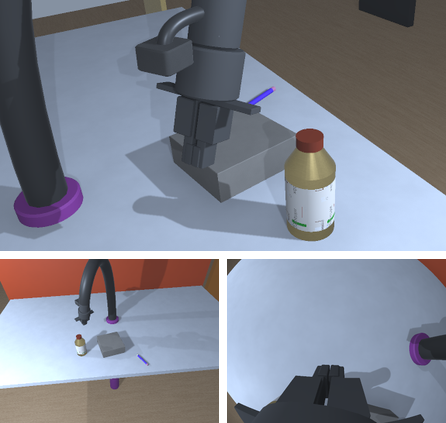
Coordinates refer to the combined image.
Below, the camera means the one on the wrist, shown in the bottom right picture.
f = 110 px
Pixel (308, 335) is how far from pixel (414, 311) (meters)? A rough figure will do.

0.31 m

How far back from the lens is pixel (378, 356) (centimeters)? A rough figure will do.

24 cm

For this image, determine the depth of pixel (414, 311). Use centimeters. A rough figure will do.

26 cm

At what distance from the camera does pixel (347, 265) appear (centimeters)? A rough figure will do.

27 cm

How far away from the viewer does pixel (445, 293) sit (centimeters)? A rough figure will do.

29 cm

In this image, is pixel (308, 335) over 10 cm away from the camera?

Yes

